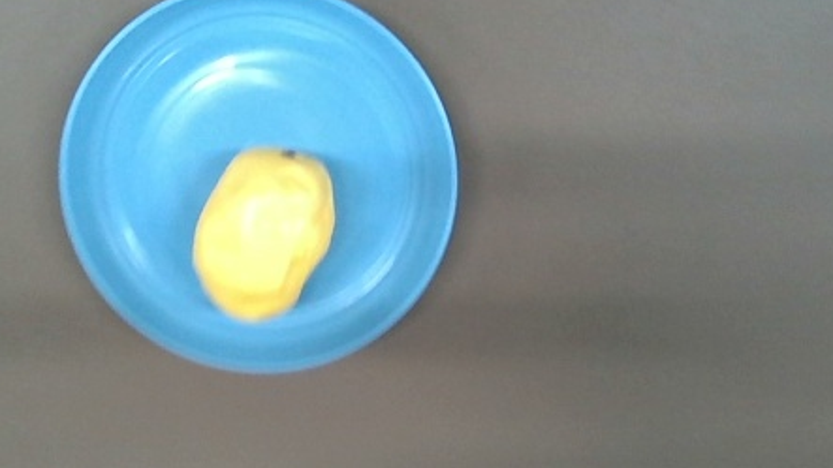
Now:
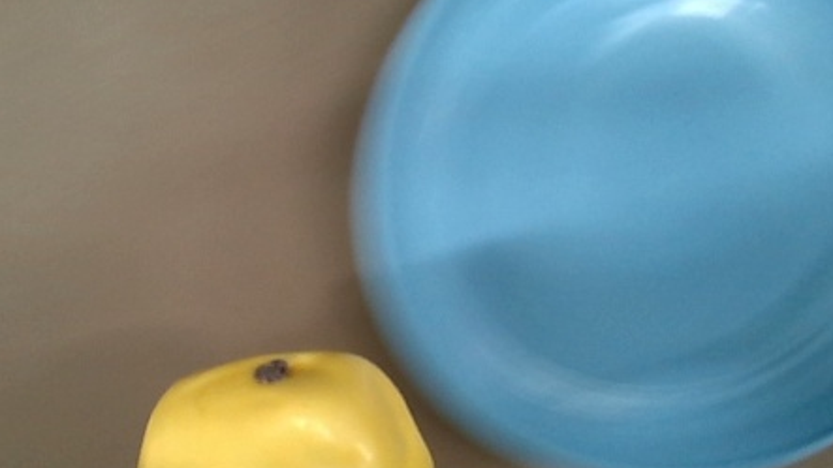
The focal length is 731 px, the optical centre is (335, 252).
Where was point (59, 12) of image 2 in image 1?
out of view
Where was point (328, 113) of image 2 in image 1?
[67, 81]
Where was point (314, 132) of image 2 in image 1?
[56, 91]
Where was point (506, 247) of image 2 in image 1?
[161, 194]
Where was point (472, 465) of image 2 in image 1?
[121, 332]
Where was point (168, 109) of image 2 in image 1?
out of view
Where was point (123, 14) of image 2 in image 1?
out of view
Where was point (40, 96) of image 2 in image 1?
out of view
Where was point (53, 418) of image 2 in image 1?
out of view
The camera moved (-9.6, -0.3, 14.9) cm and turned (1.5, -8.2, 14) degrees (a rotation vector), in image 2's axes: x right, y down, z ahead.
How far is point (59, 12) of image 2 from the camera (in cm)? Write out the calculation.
Match in image 1: out of view, so can't triangulate
Depth ≈ 23.7 cm
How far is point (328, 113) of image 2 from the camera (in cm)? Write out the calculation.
Match in image 1: (67, 81)
Lens distortion: small
Corrected for the turn = (67, 81) rotated by (-1.5, 8.2, -14) degrees = (152, 162)
Parallax in x = 152 - 328 = -176 px
Pixels from centre = 152 - 335 = -183 px
Depth = (focal length · move right - pixels from centre · move ahead) / parallax = (731 · (-9.6) - (-183) · 14.9) / (-176) = (-7017.6 - (-2726.7)) / (-176) = -4290.9 / (-176) = 24.4 cm
